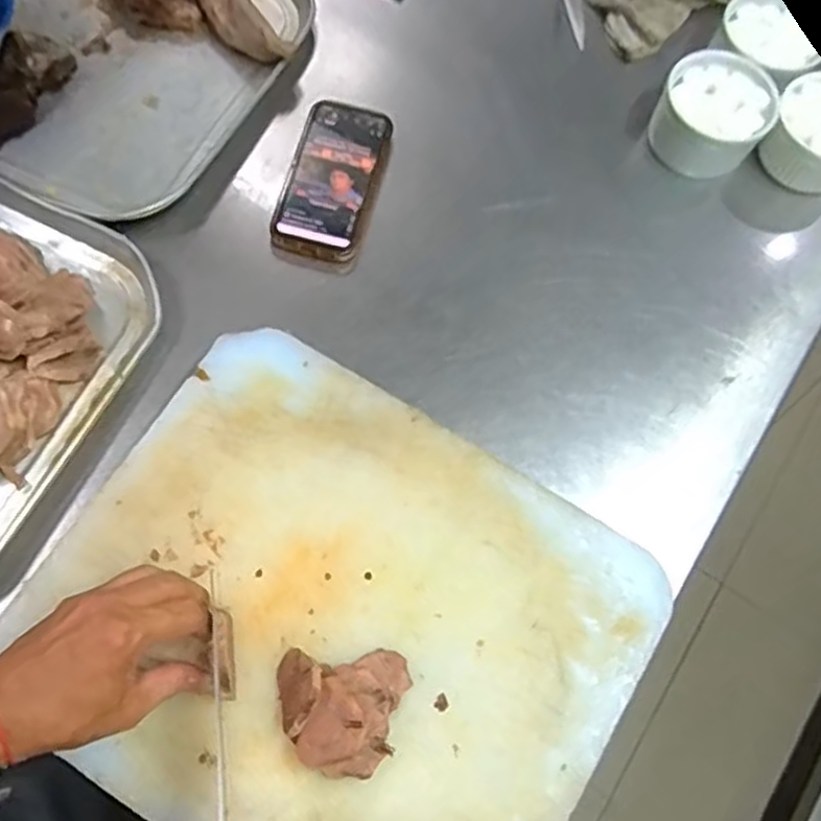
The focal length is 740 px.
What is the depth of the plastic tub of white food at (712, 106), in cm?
70.6
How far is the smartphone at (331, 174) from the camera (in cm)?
68.4
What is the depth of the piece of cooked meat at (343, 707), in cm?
48.7
